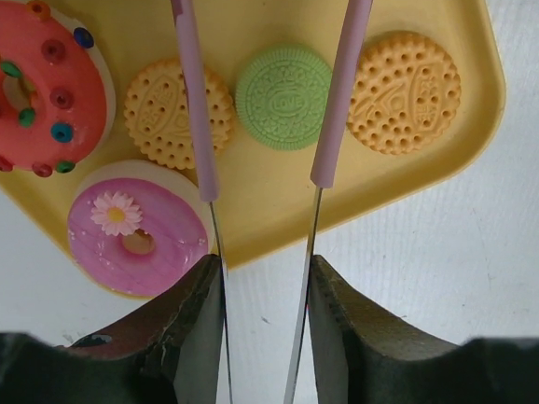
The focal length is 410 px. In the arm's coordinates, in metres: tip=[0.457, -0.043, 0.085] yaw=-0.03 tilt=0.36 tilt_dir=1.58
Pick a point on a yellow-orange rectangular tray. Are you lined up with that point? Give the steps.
Yellow-orange rectangular tray: at (261, 210)
Going straight down, the gripper lands at: (271, 189)
Error right in the image ≈ -0.006 m
Error up in the image ≈ -0.012 m
Image right, in the arm's axes = (cos(yaw), sin(yaw)) = (cos(-0.03), sin(-0.03)) = (1.000, -0.030)
Image up, in the arm's axes = (-sin(yaw), cos(yaw)) = (0.030, 1.000)
Move = error right × image right + error up × image up = -0.006 × (1.000, -0.030) + (-0.012) × (0.030, 1.000) = (-0.006, -0.012) m
New position = tip + move = (0.457, -0.043) + (-0.006, -0.012) = (0.451, -0.055) m
Distance to move = √((-0.006)² + (-0.012)²) = 0.013 m
Lined up (within 0.02 m)? 0.013 < 0.02, so yes
